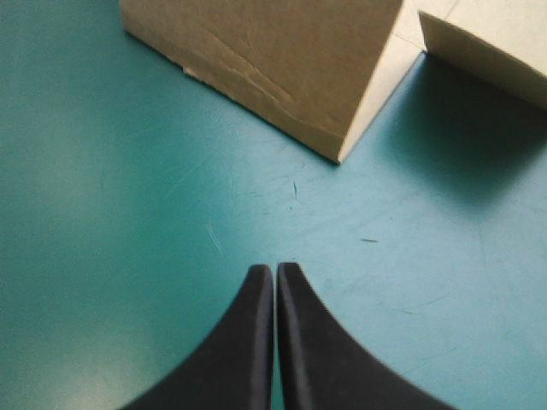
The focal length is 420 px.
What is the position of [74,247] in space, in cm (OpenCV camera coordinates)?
(-10.7, 3.5, 23.3)

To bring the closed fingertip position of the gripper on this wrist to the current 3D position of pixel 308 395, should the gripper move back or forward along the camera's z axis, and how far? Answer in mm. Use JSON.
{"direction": "back", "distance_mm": 59}

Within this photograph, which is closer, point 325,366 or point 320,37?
point 325,366

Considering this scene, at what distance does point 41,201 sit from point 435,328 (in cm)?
22.3

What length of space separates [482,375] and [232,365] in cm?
17.8

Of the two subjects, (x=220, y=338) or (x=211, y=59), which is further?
(x=211, y=59)

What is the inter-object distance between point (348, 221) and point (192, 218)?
0.282 feet

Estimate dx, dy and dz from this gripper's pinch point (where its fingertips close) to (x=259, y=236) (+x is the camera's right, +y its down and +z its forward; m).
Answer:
(-0.008, -0.003, 0.110)

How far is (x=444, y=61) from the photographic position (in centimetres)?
26.7

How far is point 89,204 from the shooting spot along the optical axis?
242mm

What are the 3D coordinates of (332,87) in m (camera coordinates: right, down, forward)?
(0.030, -0.048, 0.209)

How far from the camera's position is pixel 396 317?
21.1 centimetres

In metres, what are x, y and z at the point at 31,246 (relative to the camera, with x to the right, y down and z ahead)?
(-0.131, 0.034, 0.235)

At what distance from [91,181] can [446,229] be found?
0.657 feet

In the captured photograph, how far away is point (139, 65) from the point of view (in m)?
0.277

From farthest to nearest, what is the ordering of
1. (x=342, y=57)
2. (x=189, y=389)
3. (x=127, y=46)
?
(x=127, y=46)
(x=342, y=57)
(x=189, y=389)

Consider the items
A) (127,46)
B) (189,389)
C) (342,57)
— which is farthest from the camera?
(127,46)

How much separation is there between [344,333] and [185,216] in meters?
0.167

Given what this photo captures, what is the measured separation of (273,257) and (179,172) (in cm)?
7.4

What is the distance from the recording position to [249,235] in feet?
0.757

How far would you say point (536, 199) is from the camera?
231 mm

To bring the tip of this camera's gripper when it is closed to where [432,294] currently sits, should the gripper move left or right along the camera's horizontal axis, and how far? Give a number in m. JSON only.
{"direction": "right", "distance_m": 0.080}

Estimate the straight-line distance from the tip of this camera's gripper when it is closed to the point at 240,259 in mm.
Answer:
108

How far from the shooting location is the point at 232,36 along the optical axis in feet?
0.759

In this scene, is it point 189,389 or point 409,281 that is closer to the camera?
point 189,389

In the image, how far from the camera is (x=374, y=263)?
0.222m

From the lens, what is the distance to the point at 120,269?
0.227m
